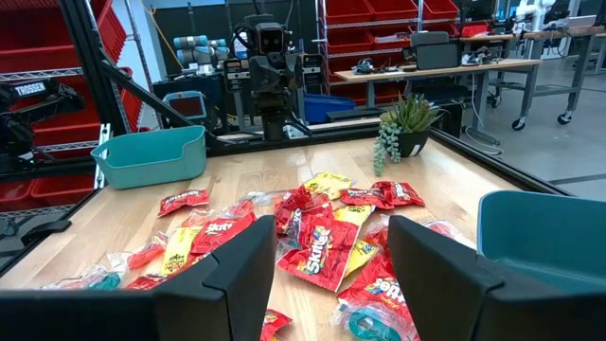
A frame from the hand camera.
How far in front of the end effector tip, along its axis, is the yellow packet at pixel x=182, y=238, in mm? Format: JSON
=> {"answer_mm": 239}
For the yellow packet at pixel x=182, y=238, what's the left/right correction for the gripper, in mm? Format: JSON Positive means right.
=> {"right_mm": -167}
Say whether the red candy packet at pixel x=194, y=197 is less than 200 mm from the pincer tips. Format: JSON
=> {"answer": false}
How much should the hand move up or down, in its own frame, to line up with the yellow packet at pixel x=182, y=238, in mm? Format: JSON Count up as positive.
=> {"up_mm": -157}
